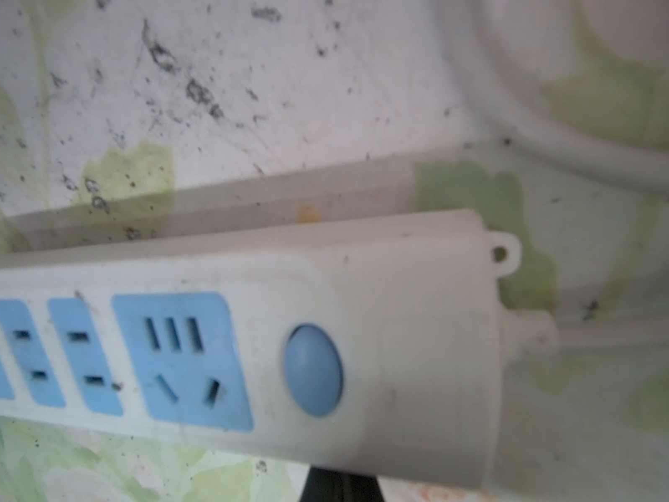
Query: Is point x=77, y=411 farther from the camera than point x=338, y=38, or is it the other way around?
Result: Point x=77, y=411
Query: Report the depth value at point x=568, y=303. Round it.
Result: About 3 in
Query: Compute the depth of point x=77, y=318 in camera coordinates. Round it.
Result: About 3 in
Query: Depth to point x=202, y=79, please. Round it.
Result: About 3 in
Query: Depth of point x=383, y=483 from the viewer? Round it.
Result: About 4 in
